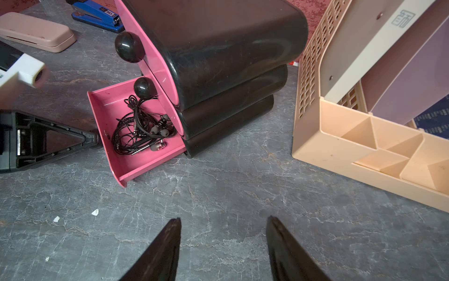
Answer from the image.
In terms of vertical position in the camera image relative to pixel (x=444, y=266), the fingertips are further up.
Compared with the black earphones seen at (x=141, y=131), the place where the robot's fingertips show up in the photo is lower.
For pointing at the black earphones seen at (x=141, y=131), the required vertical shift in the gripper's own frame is down.
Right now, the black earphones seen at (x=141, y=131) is 232 millimetres from the gripper tips.
